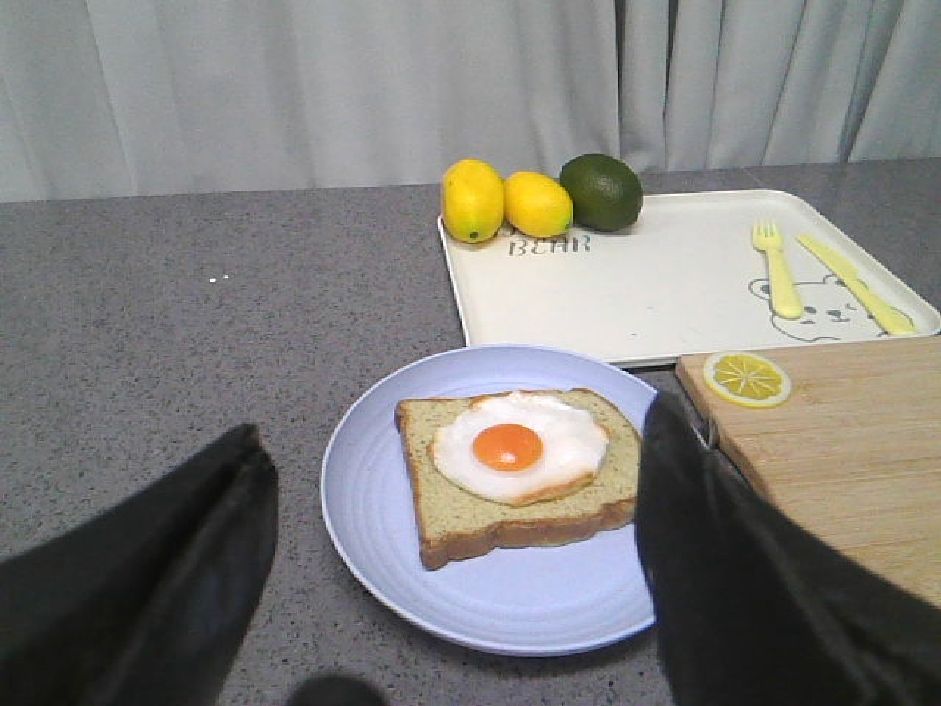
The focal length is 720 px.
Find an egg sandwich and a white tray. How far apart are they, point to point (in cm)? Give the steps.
Egg sandwich: at (515, 471), depth ≈ 40.4 cm
White tray: at (647, 287), depth ≈ 62.8 cm
Difference across the image ≈ 17.1 cm
Depth difference = 62.8 − 40.4 = 22.4 cm
Total distance = √(difference across the image² + depth difference²) = √(17.1² + 22.4²) = 28.2 cm
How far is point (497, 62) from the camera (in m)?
0.742
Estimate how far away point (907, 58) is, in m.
0.805
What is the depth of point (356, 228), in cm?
71.5
